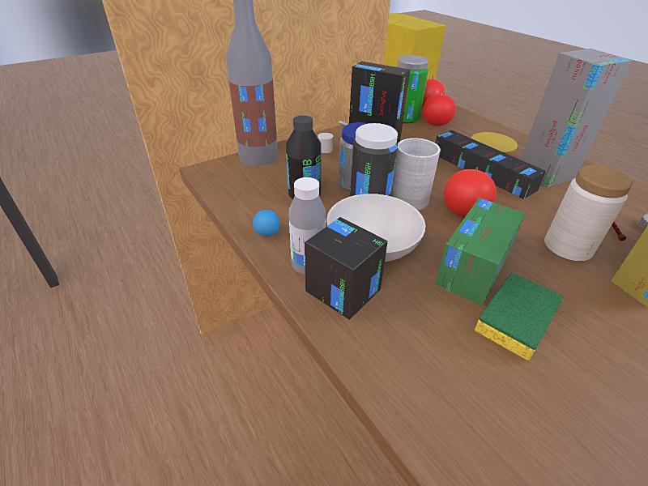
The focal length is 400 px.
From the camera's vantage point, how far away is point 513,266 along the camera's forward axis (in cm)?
55.9

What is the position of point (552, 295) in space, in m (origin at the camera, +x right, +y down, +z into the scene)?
(0.274, 0.063, 0.482)

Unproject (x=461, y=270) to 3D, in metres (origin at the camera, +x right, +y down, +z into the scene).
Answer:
(0.168, 0.034, 0.491)

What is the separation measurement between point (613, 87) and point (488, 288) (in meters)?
0.421

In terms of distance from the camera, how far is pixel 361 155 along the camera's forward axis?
58.5cm

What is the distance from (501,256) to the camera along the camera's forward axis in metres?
0.466

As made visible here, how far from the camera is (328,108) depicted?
1.177 meters

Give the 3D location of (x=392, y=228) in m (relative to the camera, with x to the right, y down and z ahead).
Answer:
(0.104, -0.021, 0.607)

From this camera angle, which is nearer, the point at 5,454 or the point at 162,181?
the point at 162,181

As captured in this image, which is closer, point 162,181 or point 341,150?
point 341,150

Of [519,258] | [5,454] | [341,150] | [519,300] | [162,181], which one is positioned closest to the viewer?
[519,300]

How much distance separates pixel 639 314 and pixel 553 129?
335 mm

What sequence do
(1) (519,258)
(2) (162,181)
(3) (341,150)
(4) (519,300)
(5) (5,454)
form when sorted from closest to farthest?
(4) (519,300) → (1) (519,258) → (3) (341,150) → (2) (162,181) → (5) (5,454)

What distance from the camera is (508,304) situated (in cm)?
46.9

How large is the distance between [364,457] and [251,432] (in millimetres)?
329

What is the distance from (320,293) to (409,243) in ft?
0.522

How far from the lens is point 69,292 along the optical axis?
157.0 centimetres

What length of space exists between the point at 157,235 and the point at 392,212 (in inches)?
59.61

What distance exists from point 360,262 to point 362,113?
1.257 ft

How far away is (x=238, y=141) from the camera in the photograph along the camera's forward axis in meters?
0.749

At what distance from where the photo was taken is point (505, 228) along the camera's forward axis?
506 mm

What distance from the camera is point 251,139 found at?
0.730m

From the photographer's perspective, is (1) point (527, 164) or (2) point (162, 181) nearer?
(1) point (527, 164)
